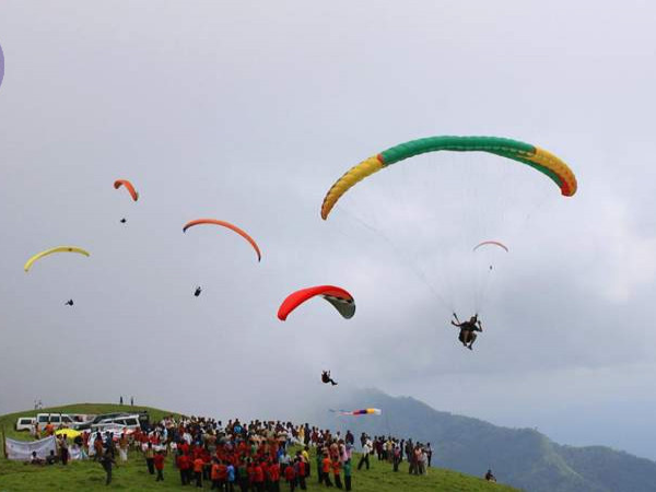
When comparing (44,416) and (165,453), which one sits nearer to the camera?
(165,453)

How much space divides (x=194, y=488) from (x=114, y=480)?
3571 millimetres

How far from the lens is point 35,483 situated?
1061 inches

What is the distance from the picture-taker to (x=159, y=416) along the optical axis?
5486 cm

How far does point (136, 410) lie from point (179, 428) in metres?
23.7

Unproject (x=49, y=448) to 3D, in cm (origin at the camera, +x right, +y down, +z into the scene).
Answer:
(-1362, 992, 3196)

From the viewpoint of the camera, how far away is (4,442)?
31.9 meters

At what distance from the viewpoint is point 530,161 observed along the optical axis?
32225 millimetres

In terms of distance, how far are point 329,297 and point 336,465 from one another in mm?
7392

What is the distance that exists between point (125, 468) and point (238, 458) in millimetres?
7033

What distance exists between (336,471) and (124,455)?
10627 mm

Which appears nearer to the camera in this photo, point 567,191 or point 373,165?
point 373,165

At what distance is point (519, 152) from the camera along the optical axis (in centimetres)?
3093

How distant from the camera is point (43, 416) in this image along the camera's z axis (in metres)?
43.2

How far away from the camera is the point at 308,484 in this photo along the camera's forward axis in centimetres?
2914

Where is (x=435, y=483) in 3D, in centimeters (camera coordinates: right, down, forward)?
(574, 1266, 3500)

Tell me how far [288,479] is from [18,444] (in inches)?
580

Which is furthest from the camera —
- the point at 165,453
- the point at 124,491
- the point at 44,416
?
the point at 44,416

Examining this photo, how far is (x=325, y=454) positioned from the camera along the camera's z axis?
95.5 feet

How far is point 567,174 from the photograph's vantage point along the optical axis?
33.2m

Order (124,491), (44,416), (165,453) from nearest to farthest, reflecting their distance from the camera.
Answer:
1. (124,491)
2. (165,453)
3. (44,416)

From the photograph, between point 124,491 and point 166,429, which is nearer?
point 124,491

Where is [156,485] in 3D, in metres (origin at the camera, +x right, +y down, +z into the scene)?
(-7.13, 10.00, 27.28)
